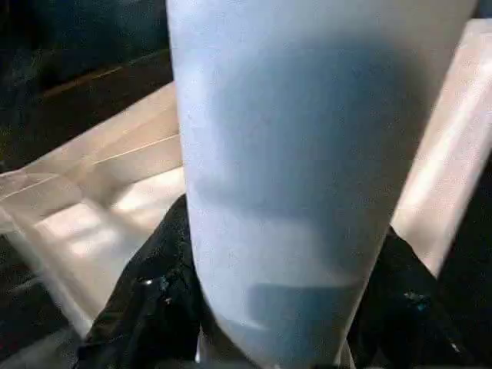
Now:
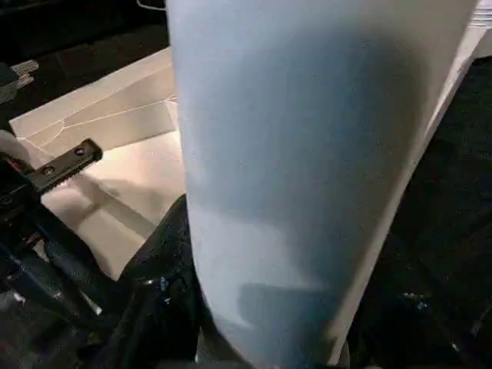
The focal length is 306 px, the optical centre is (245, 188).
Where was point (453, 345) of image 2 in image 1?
on the gripper
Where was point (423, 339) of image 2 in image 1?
on the gripper
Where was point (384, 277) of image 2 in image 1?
on the gripper
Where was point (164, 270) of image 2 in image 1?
on the gripper
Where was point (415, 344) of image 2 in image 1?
on the gripper
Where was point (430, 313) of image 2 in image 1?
on the gripper
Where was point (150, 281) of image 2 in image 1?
on the gripper
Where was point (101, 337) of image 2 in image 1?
on the gripper
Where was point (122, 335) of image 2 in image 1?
on the gripper
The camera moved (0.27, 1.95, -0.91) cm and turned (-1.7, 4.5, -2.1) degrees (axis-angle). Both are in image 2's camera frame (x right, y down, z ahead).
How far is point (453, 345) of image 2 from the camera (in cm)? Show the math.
Match in image 1: it moves with the camera, so can't triangulate
Estimated depth ≈ 5.5 cm
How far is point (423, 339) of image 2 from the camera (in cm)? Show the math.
Match in image 1: it moves with the camera, so can't triangulate
Estimated depth ≈ 6.0 cm
